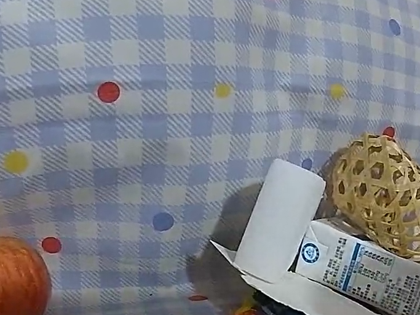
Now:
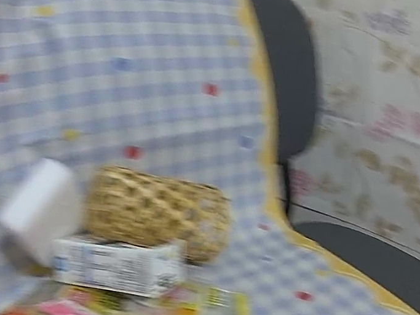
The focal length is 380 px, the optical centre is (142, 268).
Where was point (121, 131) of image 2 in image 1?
[383, 106]
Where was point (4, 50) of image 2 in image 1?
out of view
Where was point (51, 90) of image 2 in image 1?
[321, 30]
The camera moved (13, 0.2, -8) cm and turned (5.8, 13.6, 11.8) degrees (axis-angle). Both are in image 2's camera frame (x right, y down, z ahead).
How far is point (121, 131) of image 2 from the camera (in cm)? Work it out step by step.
In image 1: (383, 106)
Lens distortion: too large to triangulate
Estimated depth ~ 38.2 cm
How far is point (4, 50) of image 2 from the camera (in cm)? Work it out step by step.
In image 1: out of view, so can't triangulate
Estimated depth ~ 30.1 cm
